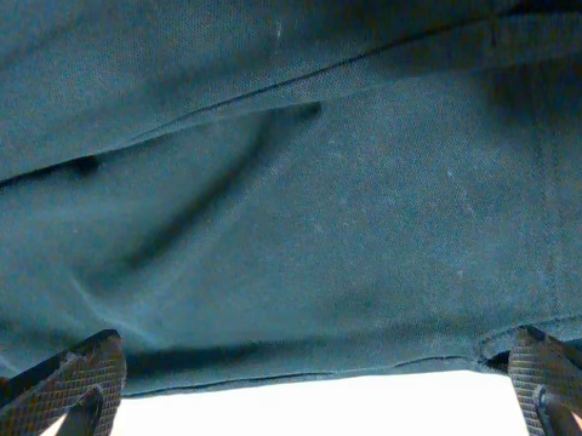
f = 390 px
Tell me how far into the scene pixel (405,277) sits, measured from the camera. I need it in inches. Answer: 6.5 in
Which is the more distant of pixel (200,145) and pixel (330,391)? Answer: pixel (330,391)
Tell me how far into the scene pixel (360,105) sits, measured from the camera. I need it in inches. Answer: 5.5 in
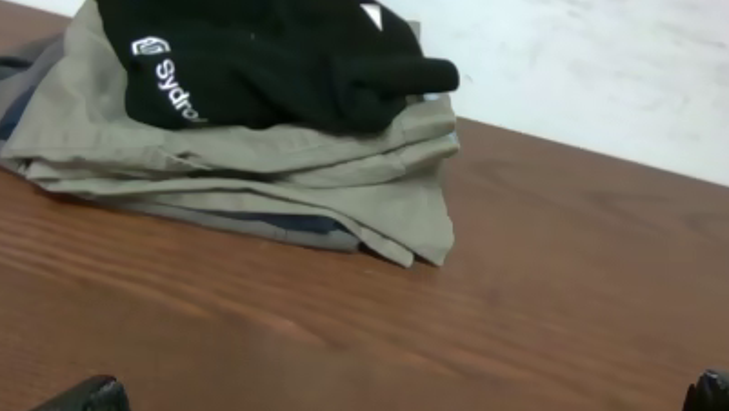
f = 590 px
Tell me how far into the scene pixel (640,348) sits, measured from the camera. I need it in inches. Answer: 14.7 in
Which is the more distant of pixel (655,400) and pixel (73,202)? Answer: pixel (73,202)
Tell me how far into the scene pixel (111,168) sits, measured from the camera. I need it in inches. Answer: 14.1 in
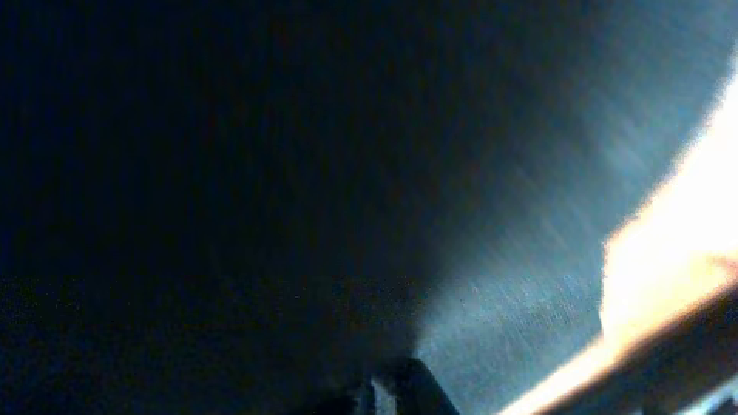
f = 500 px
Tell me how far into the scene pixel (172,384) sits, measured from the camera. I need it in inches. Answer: 4.3 in
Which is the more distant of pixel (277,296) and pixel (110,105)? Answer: pixel (277,296)
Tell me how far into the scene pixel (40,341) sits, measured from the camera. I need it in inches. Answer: 3.6 in
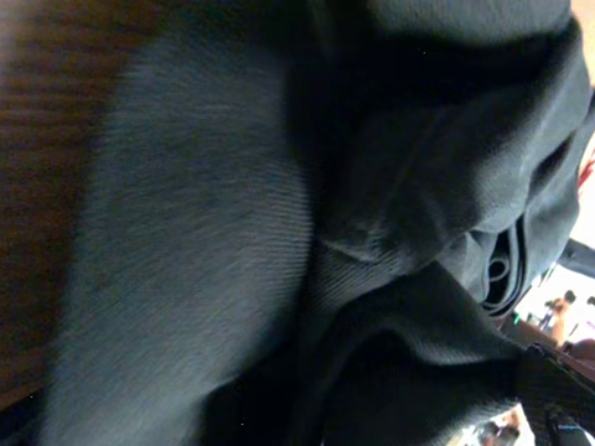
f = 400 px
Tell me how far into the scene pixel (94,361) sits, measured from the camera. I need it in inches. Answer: 2.7 in
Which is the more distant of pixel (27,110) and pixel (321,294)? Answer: pixel (321,294)
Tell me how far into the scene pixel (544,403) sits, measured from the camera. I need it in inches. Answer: 3.1 in
